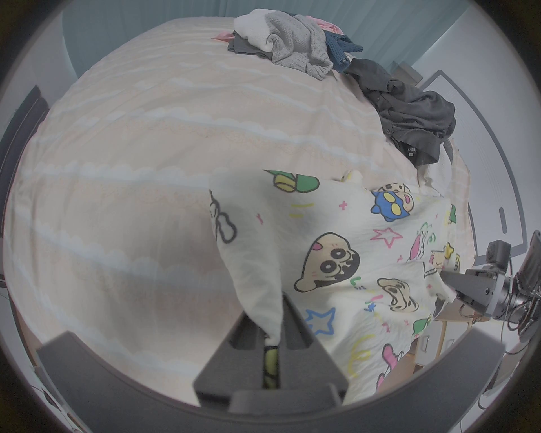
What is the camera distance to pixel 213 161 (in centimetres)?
12.2

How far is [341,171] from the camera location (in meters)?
0.156

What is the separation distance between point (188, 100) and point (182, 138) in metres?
0.067

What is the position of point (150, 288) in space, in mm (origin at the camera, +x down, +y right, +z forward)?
(53, -88, 82)

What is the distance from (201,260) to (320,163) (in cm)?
14.8

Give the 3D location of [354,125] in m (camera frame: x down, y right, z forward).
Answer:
(-0.150, 0.139, 0.197)

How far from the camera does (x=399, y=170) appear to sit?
0.655ft

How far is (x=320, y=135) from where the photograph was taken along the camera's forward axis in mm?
166

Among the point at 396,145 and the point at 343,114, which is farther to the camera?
the point at 396,145

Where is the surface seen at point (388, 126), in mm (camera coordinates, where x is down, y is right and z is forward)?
(-178, 233, 208)

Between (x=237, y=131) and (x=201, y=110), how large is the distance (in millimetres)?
54

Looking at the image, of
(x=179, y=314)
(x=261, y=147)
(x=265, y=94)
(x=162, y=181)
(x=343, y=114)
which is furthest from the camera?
(x=343, y=114)

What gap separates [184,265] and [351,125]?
0.284 m

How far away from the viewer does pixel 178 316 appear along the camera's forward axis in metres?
0.082

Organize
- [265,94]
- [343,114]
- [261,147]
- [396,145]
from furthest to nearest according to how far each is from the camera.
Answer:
[396,145] > [343,114] > [265,94] > [261,147]

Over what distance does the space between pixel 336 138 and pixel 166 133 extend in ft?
0.670

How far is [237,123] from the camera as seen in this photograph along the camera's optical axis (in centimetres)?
14.0

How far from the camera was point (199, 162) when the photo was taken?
0.389 ft

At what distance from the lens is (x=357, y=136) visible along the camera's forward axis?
189mm

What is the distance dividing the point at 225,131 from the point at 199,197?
0.077 meters

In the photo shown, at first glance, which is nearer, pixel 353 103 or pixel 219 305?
pixel 219 305

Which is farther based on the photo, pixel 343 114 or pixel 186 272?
pixel 343 114

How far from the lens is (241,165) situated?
0.127 m
